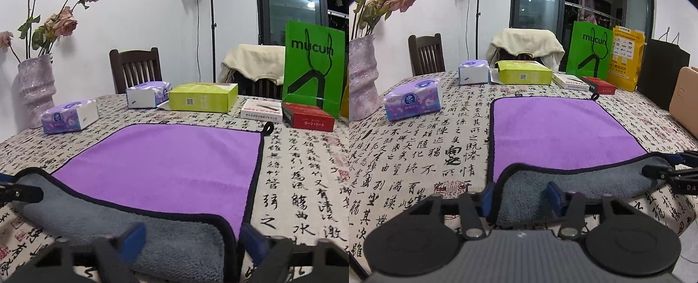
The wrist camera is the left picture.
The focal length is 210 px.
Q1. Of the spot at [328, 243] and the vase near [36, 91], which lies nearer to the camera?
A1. Going with the spot at [328, 243].

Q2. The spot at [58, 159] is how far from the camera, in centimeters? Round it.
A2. Somewhere near 35cm.

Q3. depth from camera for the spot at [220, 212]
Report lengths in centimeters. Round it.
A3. Roughly 19cm.

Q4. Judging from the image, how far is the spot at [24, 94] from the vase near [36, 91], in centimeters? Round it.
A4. ~4cm

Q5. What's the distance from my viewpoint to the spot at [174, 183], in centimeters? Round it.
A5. 24cm from the camera.

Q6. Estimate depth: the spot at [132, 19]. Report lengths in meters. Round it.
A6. I'd estimate 1.11m.

